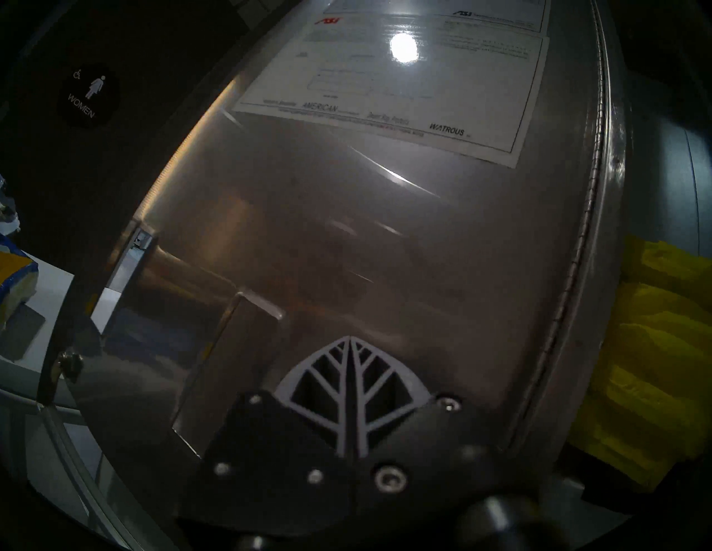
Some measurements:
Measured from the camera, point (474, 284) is 4.4 inches away.
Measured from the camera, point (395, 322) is 4.6 inches away.
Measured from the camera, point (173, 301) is 6.1 inches away.
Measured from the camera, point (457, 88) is 5.8 inches away.
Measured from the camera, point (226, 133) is 7.6 inches away.
